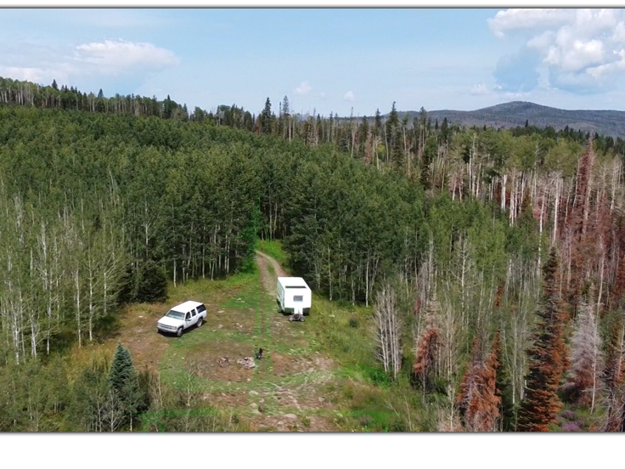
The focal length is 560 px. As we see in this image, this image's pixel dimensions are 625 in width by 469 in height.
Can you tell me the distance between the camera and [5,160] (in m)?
52.1

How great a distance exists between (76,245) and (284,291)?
13560 millimetres

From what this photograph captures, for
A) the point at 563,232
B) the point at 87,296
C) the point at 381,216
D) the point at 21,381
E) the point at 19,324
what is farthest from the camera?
the point at 563,232

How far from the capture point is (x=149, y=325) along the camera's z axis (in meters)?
36.6

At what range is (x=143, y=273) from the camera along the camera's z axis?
134 ft

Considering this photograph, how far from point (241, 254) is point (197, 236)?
4.66 m

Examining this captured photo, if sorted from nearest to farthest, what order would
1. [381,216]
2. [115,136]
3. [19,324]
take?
1. [19,324]
2. [381,216]
3. [115,136]

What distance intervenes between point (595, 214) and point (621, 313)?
28787mm

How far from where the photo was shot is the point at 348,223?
4896cm

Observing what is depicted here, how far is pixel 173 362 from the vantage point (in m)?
30.3

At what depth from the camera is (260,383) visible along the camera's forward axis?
28.0 m

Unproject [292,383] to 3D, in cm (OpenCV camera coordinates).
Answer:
(-100, 753, 2854)

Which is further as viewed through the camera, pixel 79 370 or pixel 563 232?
pixel 563 232

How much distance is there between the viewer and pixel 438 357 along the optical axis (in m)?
30.7

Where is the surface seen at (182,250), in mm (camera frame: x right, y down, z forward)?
(-10949, 1321, 47792)

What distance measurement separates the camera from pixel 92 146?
65.1m

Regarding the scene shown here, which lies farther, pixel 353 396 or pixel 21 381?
pixel 353 396

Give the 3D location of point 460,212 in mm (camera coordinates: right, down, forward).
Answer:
(14082, -2057, 53160)

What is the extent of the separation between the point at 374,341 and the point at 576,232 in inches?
1767

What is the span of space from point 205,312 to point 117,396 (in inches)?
576

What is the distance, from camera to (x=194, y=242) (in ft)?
156

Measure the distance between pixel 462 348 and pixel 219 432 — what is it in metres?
18.9

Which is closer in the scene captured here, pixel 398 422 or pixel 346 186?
pixel 398 422
